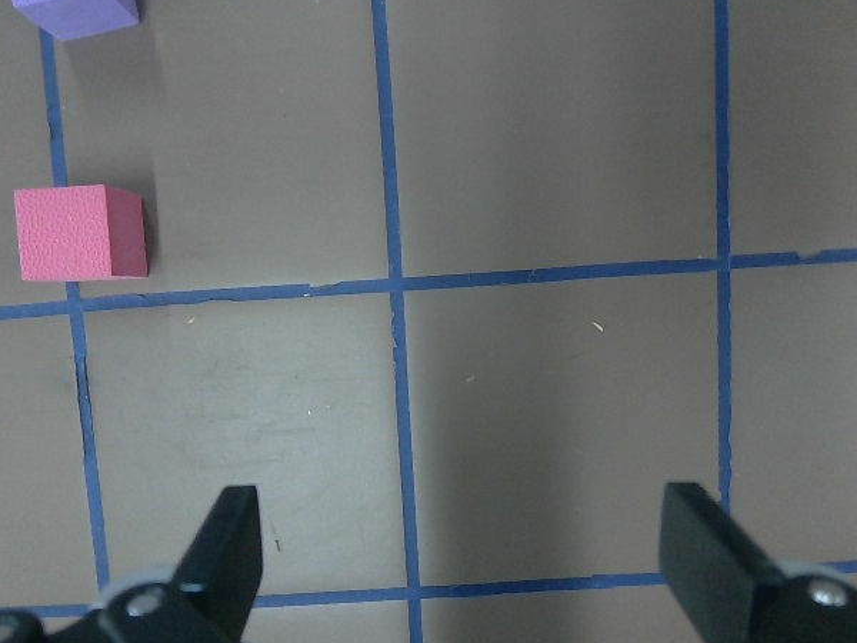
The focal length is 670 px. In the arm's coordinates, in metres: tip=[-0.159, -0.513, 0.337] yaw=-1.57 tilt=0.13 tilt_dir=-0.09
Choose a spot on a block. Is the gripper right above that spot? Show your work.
Block: pixel (80, 233)
Where the gripper would land: (433, 351)
Error right in the picture: about -0.227 m
Error up in the picture: about 0.086 m
Picture right, in the arm's axes = (cos(yaw), sin(yaw)) = (cos(-1.57), sin(-1.57)) = (0.001, -1.000)
Picture up, in the arm's axes = (-sin(yaw), cos(yaw)) = (1.000, 0.001)
Move = error right * picture right + error up * picture up = -0.227 * (0.001, -1.000) + 0.086 * (1.000, 0.001) = (0.086, 0.227) m
Goal = tip + move = (-0.159, -0.513) + (0.086, 0.227) = (-0.073, -0.286) m
Distance to move = sqrt(0.086^2 + 0.227^2) = 0.243 m
Lined up (within 0.02 m)? 0.243 >= 0.02, so no
